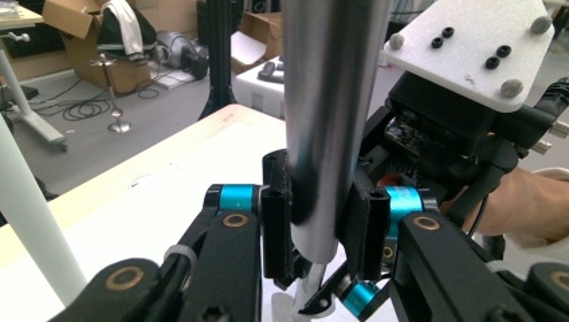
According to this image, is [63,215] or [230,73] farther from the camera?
[230,73]

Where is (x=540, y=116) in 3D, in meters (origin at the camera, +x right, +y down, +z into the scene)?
(0.100, -0.018, 0.113)

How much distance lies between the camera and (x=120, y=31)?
176.9 cm

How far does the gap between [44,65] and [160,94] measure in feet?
2.86

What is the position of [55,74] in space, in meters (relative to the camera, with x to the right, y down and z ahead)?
(-1.727, -0.654, 2.179)

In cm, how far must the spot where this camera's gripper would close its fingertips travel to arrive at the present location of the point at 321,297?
6.2

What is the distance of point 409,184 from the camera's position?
16.1 centimetres

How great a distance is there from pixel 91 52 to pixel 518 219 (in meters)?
2.35

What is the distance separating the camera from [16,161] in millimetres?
147

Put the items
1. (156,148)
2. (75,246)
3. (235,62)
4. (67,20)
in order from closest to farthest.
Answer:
(75,246)
(156,148)
(67,20)
(235,62)

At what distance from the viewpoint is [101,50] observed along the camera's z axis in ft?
5.70

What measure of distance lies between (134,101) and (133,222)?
6.003 ft

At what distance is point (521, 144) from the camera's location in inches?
4.81

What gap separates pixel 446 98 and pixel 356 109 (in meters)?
0.08

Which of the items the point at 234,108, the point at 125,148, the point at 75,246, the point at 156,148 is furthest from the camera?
the point at 125,148

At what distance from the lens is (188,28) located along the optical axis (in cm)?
282.9

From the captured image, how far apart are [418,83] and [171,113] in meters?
1.97

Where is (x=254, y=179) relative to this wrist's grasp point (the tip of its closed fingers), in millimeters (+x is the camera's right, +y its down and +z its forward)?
(-64, 25, 407)

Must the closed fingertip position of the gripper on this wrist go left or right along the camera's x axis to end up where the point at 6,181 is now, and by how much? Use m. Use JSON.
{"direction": "left", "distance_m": 0.150}

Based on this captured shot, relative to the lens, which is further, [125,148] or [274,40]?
[274,40]

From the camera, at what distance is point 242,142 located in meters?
0.61

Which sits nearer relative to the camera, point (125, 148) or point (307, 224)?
point (307, 224)

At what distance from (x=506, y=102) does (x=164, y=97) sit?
2229mm

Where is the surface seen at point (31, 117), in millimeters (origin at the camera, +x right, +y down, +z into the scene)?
(-1376, -238, 1571)

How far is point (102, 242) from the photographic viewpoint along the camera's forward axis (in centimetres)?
38.5

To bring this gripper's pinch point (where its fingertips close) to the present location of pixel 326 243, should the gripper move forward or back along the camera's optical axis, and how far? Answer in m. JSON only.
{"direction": "back", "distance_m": 0.021}

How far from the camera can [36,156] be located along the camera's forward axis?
4.728 feet
